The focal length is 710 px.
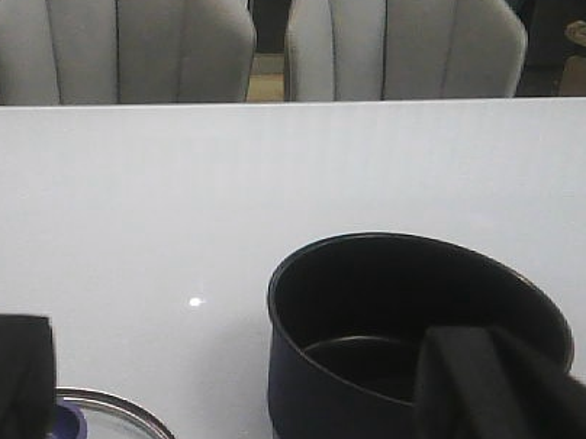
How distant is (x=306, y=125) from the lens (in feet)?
2.967

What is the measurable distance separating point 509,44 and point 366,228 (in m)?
0.839

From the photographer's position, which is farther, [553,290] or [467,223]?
[467,223]

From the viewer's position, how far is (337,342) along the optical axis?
0.511 m

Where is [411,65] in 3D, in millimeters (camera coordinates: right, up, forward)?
(235, 307, 1436)

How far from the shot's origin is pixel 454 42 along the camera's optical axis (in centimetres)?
141.4

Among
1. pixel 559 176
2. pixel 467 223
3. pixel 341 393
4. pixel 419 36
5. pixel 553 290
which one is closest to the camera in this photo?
pixel 341 393

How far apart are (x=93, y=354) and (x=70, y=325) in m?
0.038

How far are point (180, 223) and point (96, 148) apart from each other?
0.639 ft

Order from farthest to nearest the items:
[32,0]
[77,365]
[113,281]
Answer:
1. [32,0]
2. [113,281]
3. [77,365]

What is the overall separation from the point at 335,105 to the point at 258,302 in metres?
0.484

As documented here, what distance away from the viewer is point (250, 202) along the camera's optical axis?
70.7cm

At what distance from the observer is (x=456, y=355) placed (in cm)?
9.9

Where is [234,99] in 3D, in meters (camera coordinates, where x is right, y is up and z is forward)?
(-0.109, 0.223, 1.305)

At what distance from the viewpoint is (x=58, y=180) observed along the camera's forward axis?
0.709 meters

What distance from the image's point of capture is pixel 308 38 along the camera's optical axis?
129.4 cm

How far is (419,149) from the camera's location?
2.835 ft

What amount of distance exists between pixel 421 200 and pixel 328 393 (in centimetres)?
41.1

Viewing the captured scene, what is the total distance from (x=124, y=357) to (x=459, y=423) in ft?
1.385

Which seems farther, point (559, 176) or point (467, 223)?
point (559, 176)

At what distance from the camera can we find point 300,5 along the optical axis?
1.298m

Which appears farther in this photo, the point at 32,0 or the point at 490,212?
the point at 32,0

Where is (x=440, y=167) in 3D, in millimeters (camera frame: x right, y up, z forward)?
(166, 60, 822)
